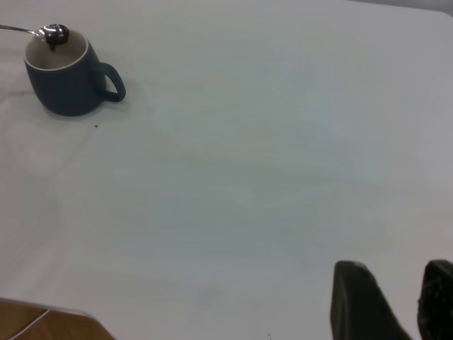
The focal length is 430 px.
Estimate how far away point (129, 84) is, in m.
0.61
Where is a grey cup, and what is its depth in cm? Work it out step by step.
Location: (64, 78)
Edges: (63, 44), (87, 112)
Size in pixels = √((87 - 63)² + (112 - 44)²) = 72 px
Actual size ≈ 8.9 cm
Distance = focal length × actual size / size in pixels = 430 × 8.9 / 72 = 53.2 cm
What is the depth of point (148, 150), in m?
0.55
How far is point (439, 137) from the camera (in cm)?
56.2
